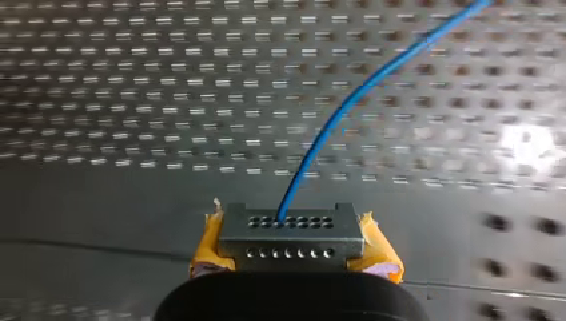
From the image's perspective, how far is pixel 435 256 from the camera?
26.7cm

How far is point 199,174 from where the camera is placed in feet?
0.948

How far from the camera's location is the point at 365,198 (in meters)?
0.270

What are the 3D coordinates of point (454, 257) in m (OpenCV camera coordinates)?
(0.111, 0.056, 0.265)

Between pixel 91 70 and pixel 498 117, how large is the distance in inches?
10.91

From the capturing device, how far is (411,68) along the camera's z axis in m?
0.252

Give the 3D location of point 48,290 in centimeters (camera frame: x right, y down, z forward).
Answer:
(-19.2, 9.7, 32.8)

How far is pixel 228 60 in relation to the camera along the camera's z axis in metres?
0.273

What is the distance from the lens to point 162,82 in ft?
0.929

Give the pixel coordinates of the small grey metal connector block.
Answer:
[287, 232]

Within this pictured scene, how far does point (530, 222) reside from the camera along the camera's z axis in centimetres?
25.3

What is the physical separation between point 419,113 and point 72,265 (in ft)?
0.934

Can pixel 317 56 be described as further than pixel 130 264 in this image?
No

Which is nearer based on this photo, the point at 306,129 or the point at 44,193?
the point at 306,129

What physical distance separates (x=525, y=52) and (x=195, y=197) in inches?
9.15

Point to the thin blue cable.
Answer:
[347,106]

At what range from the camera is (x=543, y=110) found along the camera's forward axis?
24.2cm
